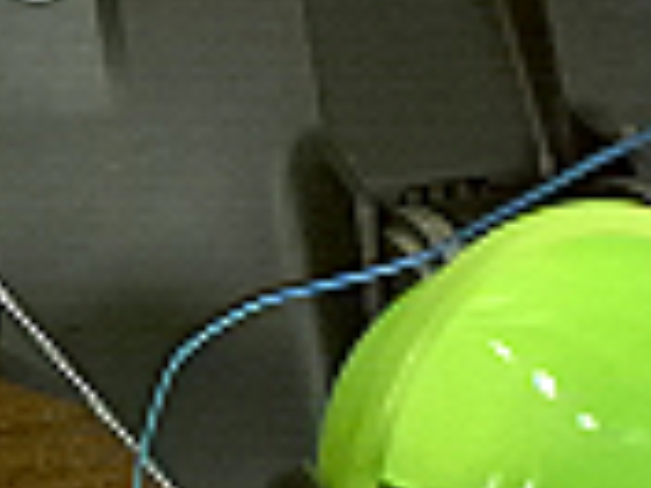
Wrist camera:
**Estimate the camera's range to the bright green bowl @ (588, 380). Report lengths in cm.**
16.9 cm.

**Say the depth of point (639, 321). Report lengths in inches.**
6.2 in.

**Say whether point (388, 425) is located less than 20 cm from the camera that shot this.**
Yes.

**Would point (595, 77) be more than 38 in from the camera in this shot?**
No.

